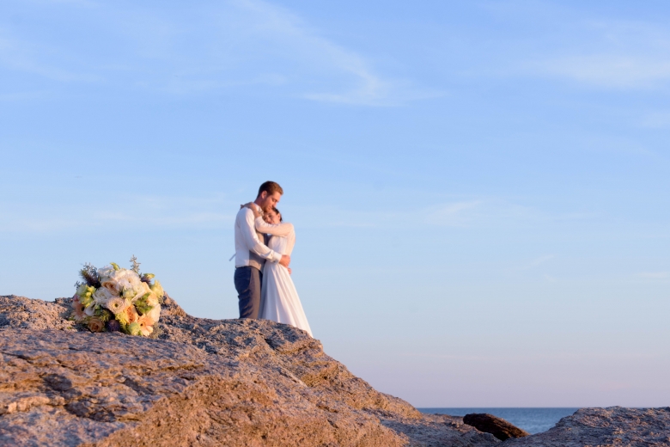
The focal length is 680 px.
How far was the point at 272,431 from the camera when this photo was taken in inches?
224

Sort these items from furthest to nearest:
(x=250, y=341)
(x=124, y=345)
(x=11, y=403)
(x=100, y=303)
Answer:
(x=250, y=341), (x=100, y=303), (x=124, y=345), (x=11, y=403)

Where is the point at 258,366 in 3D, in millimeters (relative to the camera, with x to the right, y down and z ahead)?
(-767, 1442, 6848)

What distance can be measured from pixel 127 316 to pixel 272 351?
80.3 inches

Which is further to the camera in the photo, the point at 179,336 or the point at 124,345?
the point at 179,336

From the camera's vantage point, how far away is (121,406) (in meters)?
4.91

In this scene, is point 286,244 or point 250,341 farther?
point 286,244

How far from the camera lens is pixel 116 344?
566 centimetres

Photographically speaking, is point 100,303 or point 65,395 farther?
point 100,303

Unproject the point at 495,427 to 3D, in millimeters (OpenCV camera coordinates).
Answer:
(2217, 2824, 9398)

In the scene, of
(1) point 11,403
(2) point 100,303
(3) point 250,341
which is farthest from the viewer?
(3) point 250,341

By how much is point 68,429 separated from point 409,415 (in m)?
5.62

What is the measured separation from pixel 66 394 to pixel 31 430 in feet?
1.44

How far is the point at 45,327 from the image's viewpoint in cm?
789

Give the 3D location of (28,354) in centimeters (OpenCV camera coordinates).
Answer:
(-230, 98, 510)

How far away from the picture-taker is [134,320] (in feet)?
23.5

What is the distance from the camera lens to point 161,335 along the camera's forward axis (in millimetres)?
8398

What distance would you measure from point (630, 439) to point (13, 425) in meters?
6.02

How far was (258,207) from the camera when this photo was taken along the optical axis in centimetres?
1183

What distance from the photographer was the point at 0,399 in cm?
461

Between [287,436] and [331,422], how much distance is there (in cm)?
70

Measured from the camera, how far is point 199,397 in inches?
212

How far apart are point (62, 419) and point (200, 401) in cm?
108
